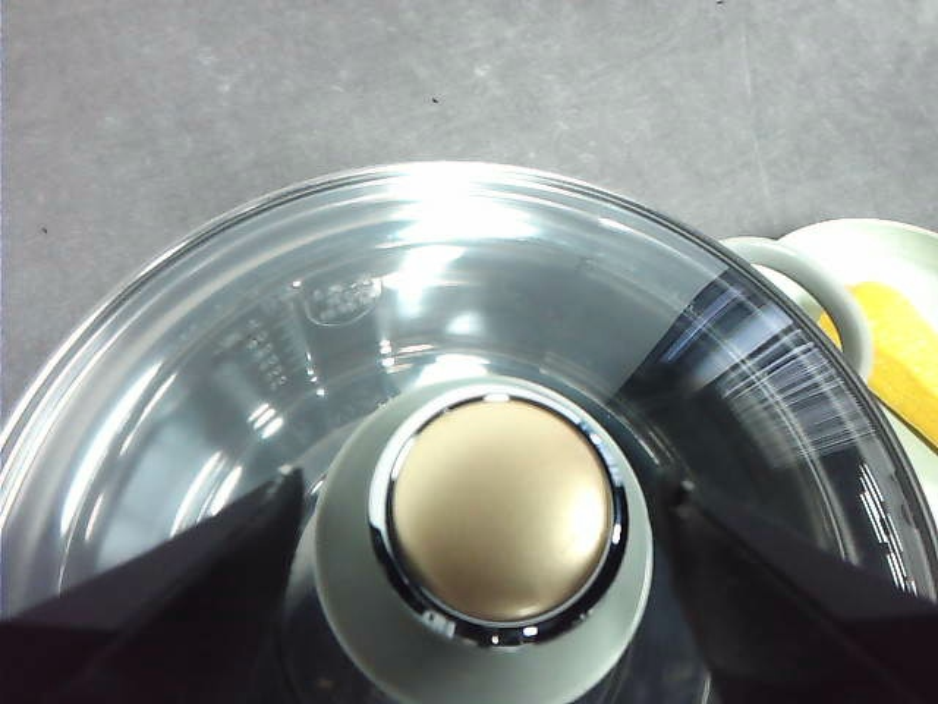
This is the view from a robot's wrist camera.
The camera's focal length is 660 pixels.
Distance of the smooth yellow corn @ (903, 380) from the gripper fingertips in centimeters? A rough figure will do. 28 cm.
sideways and vertical correction to aim the gripper at the lid @ (356, 289) in centimeters? A rough figure will do. Go 4 cm left and 1 cm up.
how much further does the gripper need to advance to be level with the lid @ (356, 289)
[centimeters] A rough figure will do. The lid @ (356, 289): 10 cm.
